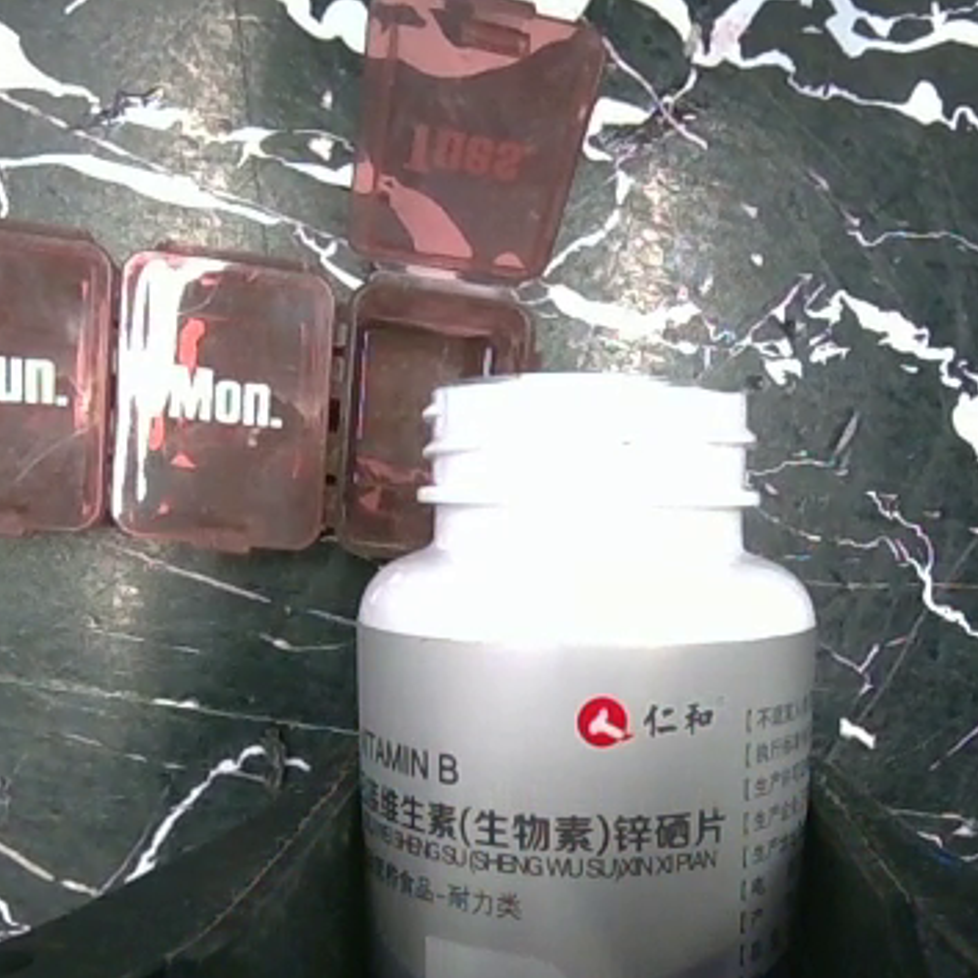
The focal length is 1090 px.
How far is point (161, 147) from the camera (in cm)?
16.1
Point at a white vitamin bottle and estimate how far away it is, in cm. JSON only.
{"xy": [584, 667], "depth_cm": 9.8}
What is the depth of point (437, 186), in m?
0.139
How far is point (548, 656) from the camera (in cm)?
9.8
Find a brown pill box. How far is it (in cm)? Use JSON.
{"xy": [247, 393], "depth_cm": 14.7}
